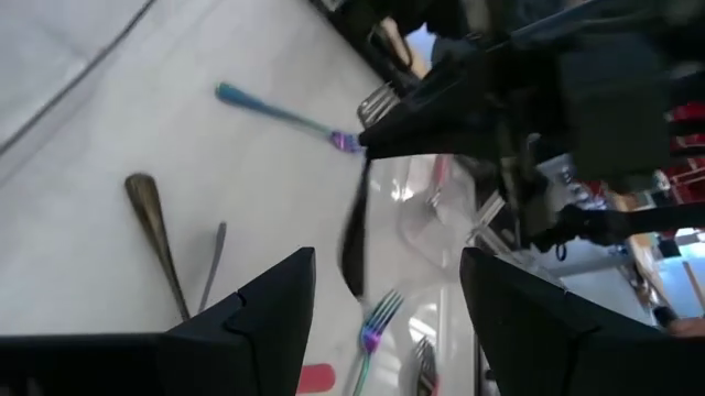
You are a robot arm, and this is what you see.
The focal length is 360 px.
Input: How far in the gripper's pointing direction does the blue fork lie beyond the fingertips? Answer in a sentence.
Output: That'd be 10.0 inches.
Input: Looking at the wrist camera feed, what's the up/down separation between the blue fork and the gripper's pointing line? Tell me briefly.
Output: Around 8.2 inches down, I think.
